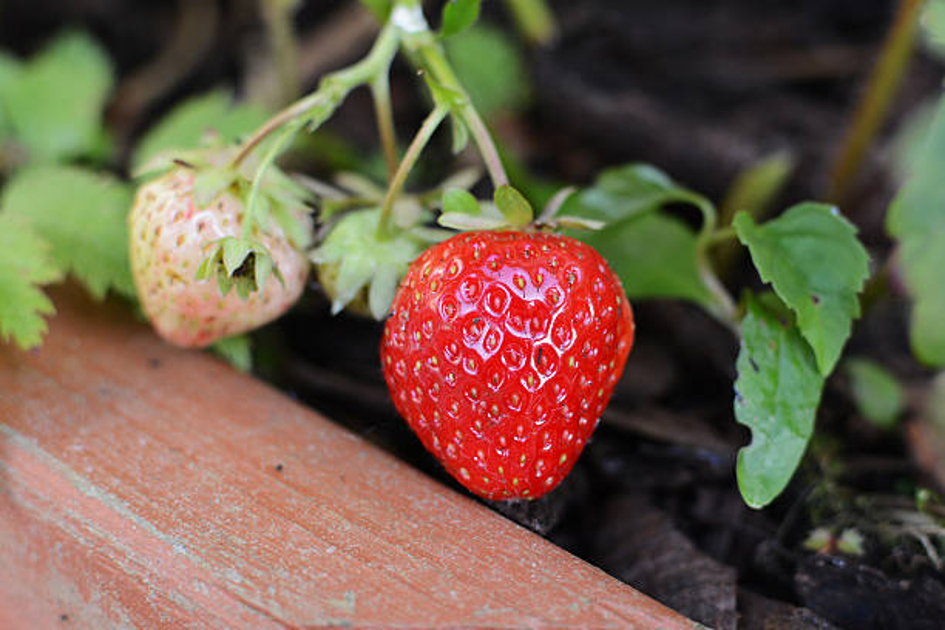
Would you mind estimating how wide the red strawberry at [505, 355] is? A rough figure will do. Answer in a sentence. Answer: The true width of the red strawberry at [505, 355] is 3 cm.
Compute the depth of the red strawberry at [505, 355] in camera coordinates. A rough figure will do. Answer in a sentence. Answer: The distance from the camera to the red strawberry at [505, 355] is 16 cm.
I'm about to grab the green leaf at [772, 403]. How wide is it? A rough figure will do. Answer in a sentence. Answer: In reality, the green leaf at [772, 403] is 1 cm wide.
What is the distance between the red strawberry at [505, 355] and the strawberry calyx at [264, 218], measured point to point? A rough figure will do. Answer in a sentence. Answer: Taking depth into account, the red strawberry at [505, 355] and the strawberry calyx at [264, 218] are 4 cm apart.
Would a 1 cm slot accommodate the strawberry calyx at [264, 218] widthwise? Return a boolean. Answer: false
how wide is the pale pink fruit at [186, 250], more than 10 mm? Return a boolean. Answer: true
